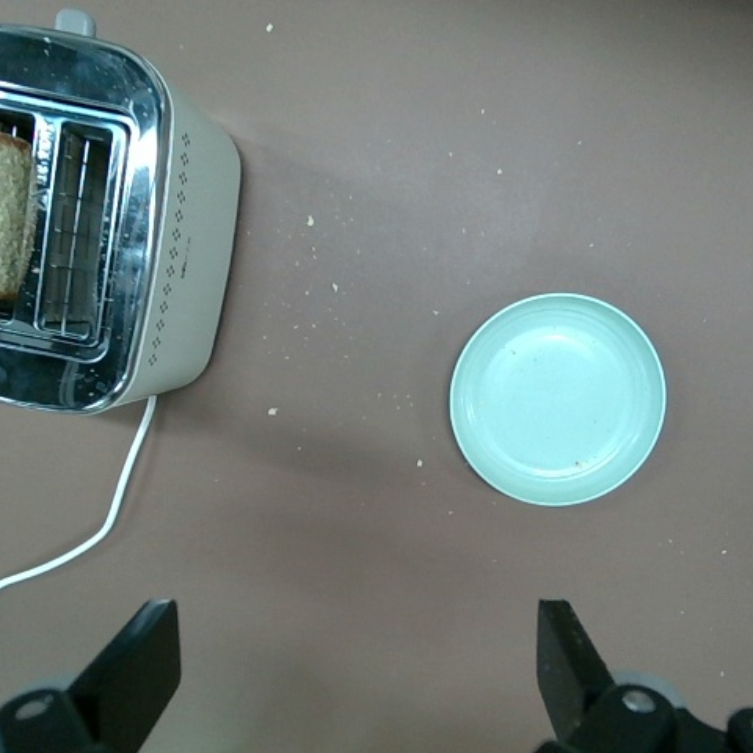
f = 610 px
Question: If the frame stays fixed, which way must the picture move to put the toaster in the centre, right or left?
Answer: right

Question: With the picture turned half a revolution, where would the toaster lie relative to the gripper, right or left?
Answer: right

Question: Does the pale mint plate located at (x=559, y=400) appear somewhere other than right of the photo's centre?
Answer: no

Question: If something struck the pale mint plate located at (x=559, y=400) on its left as seen in the photo, would the pale mint plate located at (x=559, y=400) move toward the middle or the edge of the frame?
Answer: the edge

